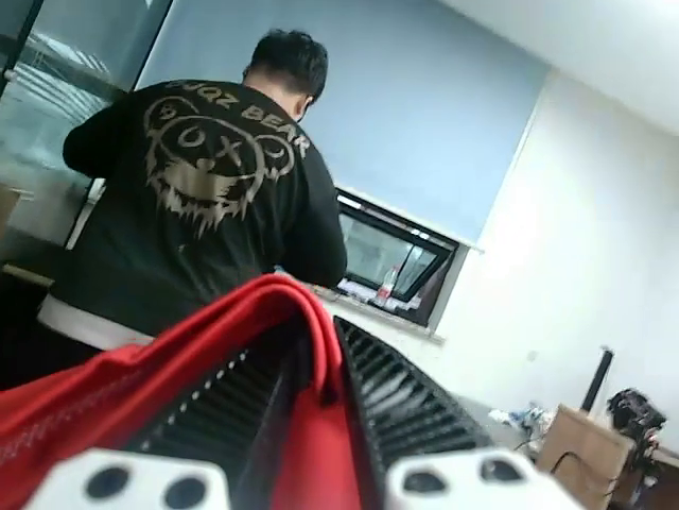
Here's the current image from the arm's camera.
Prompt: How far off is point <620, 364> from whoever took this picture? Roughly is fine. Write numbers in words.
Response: Nine feet

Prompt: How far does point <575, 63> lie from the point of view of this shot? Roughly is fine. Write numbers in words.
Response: Eight feet

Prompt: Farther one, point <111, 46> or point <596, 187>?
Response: Point <596, 187>

